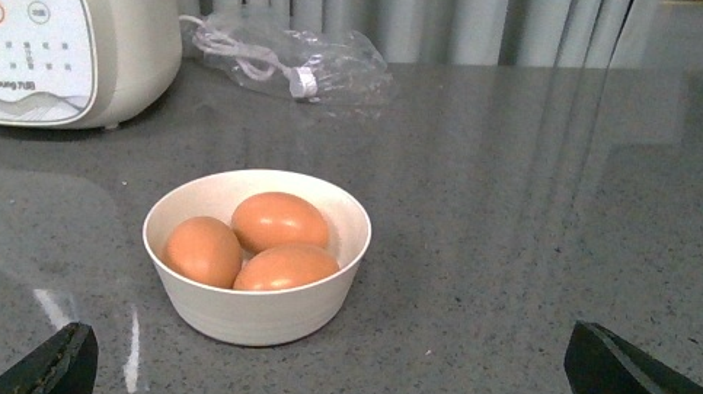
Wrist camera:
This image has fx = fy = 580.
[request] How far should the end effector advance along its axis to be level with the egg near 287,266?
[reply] 0.150 m
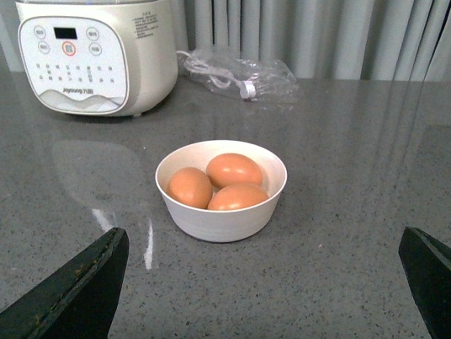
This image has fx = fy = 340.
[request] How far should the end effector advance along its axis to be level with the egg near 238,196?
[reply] 0.151 m
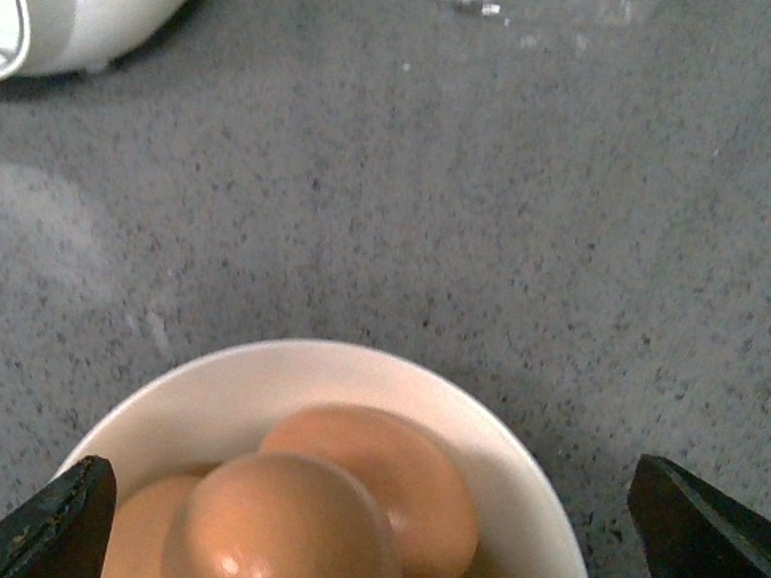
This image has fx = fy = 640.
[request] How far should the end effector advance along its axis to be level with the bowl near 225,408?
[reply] 0.052 m
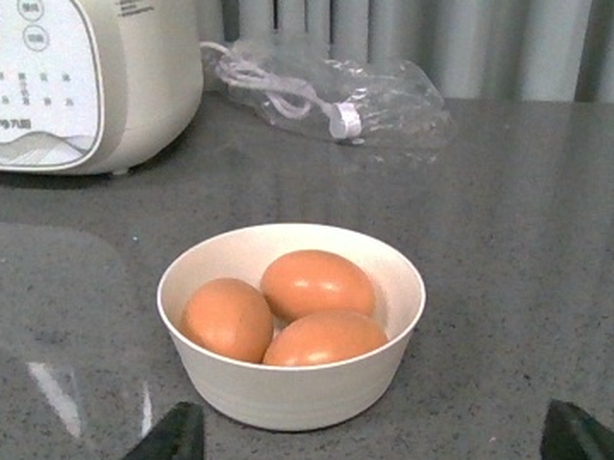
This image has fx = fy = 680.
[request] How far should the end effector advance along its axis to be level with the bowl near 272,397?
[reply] 0.131 m
